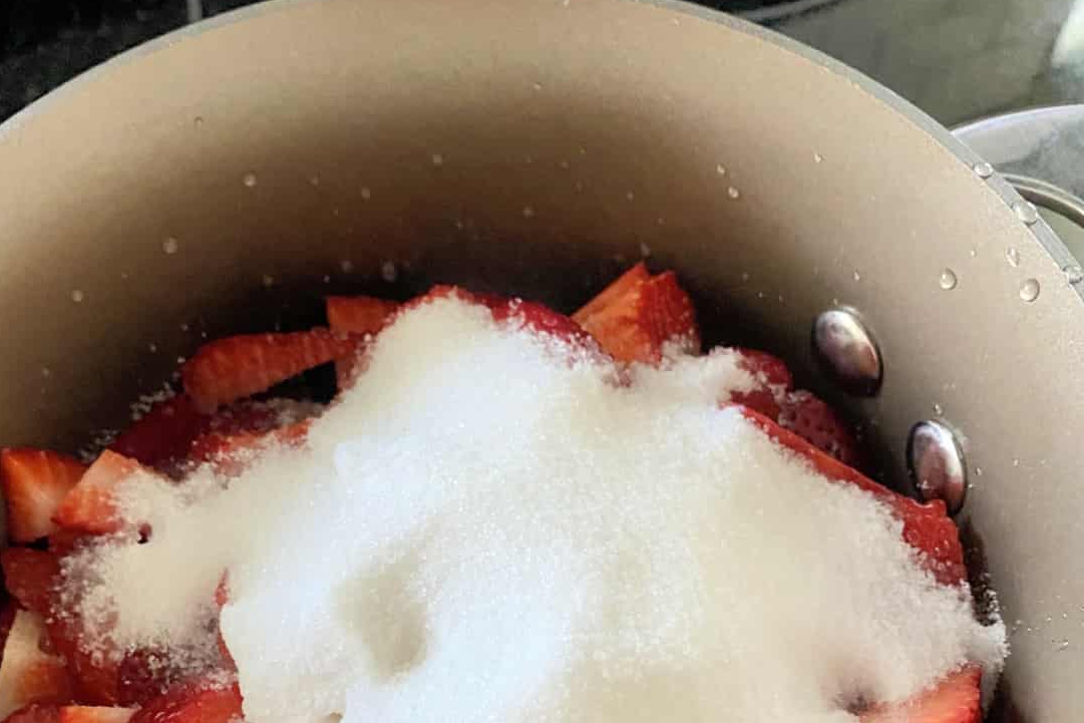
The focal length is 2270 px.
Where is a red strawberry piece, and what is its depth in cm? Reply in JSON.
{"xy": [907, 511], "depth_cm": 36.6}
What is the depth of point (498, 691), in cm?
33.7
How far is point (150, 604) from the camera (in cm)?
36.8
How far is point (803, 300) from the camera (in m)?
0.391
